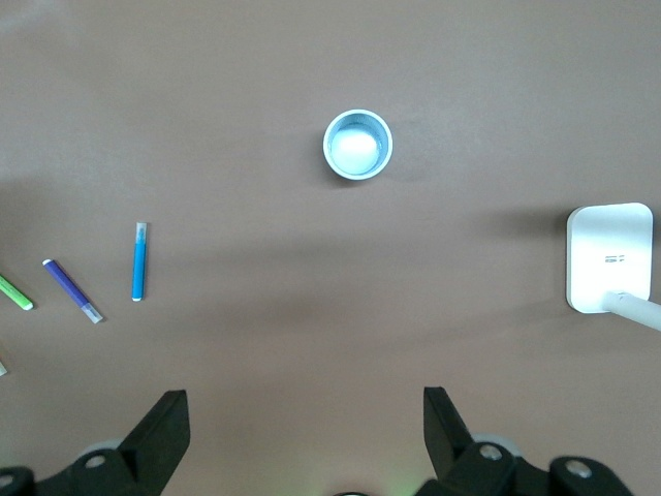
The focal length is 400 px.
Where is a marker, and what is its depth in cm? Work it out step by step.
Position in the image: (52, 266)
Endpoints: (45, 259), (99, 320)
Apparent span = √((99 − 45)² + (320 − 259)²) = 81 px
True span ≈ 13.3 cm
Distance from the camera = focal length × true span ÷ apparent span = 400 × 13.3 ÷ 81 = 65.7 cm
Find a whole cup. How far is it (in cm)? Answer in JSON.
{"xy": [356, 138], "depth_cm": 60.3}
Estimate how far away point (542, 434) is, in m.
0.679
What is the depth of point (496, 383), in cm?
66.7
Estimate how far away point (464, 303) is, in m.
0.647
